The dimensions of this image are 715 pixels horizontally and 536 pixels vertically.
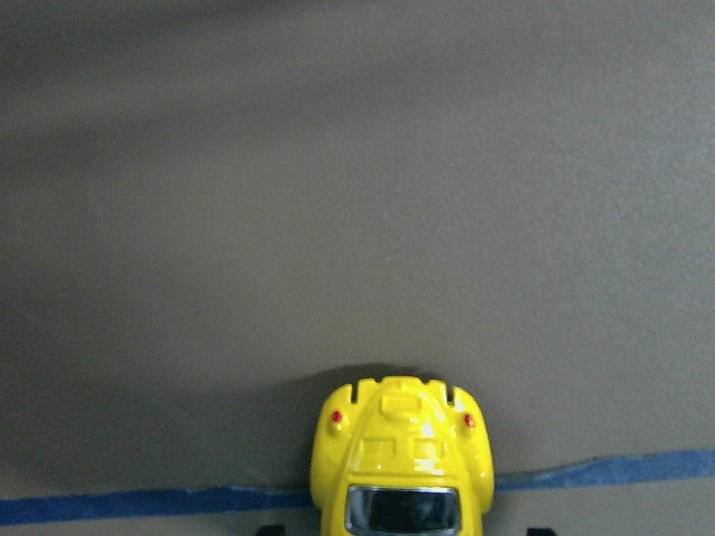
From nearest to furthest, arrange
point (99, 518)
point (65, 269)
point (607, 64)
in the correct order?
1. point (607, 64)
2. point (65, 269)
3. point (99, 518)

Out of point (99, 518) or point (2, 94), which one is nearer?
point (2, 94)

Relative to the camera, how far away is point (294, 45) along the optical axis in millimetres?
122

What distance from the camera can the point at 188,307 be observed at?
5.59 inches

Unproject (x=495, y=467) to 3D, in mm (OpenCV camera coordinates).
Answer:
(40, 58, 150)

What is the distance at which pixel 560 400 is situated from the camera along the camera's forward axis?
0.469ft

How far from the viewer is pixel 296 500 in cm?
15.7

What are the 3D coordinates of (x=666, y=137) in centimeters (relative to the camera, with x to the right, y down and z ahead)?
(7.3, -3.1, 12.3)

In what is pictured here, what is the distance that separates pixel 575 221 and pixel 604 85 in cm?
3.2

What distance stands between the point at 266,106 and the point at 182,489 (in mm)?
117

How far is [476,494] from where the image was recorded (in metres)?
0.125

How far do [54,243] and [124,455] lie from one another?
0.218 feet

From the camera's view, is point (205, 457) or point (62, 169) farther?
point (205, 457)

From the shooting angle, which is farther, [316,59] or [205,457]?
[205,457]

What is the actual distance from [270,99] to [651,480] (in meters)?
0.149

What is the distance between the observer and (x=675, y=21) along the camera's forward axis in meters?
0.116

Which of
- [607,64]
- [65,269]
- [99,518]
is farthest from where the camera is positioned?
[99,518]

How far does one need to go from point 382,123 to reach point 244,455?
10.3 cm

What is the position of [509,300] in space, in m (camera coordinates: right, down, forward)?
(0.040, 0.009, 0.136)

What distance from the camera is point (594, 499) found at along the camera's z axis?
0.151m

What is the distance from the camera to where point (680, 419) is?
0.468 ft

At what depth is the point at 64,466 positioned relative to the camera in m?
0.159
